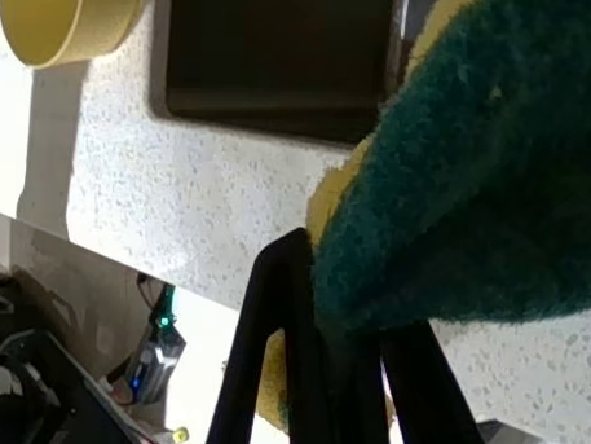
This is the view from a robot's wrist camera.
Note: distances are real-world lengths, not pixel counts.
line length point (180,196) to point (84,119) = 0.134 metres
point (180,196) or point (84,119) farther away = point (84,119)
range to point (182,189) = 0.514 metres
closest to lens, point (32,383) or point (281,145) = point (281,145)
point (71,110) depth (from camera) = 0.622 metres
